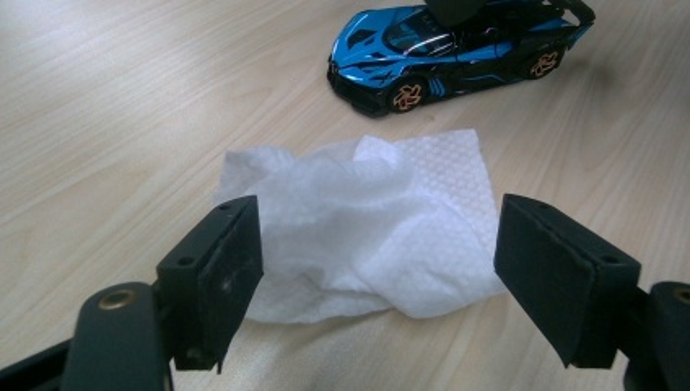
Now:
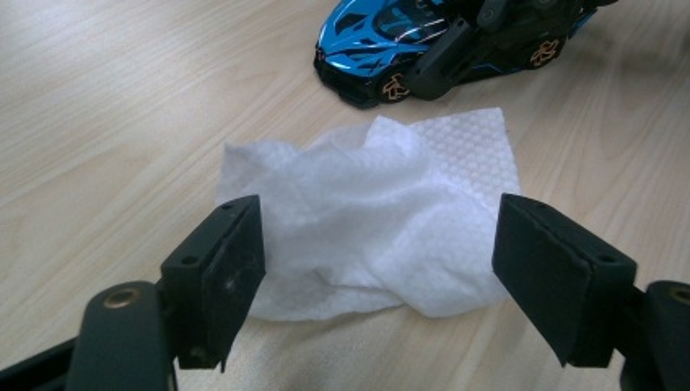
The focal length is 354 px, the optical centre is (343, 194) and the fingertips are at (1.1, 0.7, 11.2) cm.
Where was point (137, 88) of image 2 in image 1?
[139, 105]
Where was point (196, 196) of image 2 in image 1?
[193, 208]
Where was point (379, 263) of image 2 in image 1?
[367, 268]
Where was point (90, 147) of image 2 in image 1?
[94, 162]
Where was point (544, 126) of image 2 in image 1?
[525, 139]
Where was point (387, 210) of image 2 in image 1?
[375, 217]
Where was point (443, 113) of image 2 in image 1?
[424, 132]
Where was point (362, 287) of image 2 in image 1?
[350, 291]
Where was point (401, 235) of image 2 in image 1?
[386, 242]
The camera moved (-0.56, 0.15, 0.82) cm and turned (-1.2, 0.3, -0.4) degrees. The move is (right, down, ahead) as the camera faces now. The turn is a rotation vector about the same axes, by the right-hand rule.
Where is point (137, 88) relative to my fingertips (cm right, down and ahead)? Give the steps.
In image 1: (139, 105)
Lens distortion: small
With the camera's turn undone = (139, 105) rotated by (1.2, -0.3, 0.4) degrees = (136, 95)
Parallax in y = 95 - 88 = 7 px, too small to triangulate
Depth by eye ~ 18.5 cm
Right of the camera = (x - centre x) * depth / focal length = (137 - 343) * 18.5 / 354 = -10.8 cm
Down from the camera = (y - centre y) * depth / focal length = (88 - 194) * 18.5 / 354 = -5.5 cm
Offset = (right, down, depth) - fingertips = (-10.8, -5.5, 18.5) - (1.1, 0.7, 11.2) = (-11.9, -6.2, 7.3) cm
Is that point where the fingertips would close? no
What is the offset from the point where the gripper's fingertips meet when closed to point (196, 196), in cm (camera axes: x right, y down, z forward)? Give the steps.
In image 1: (193, 208)
Lens distortion: small
With the camera's turn undone = (193, 208) rotated by (1.2, -0.3, 0.4) degrees = (191, 200)
Parallax in x = 191 - 196 = -5 px, too small to triangulate
Depth by eye ~ 14.8 cm
Right of the camera = (x - centre x) * depth / focal length = (196 - 343) * 14.8 / 354 = -6.1 cm
Down from the camera = (y - centre y) * depth / focal length = (196 - 194) * 14.8 / 354 = 0.1 cm
Offset = (right, down, depth) - fingertips = (-6.1, 0.1, 14.8) - (1.1, 0.7, 11.2) = (-7.2, -0.6, 3.6) cm
Is that point where the fingertips would close? no
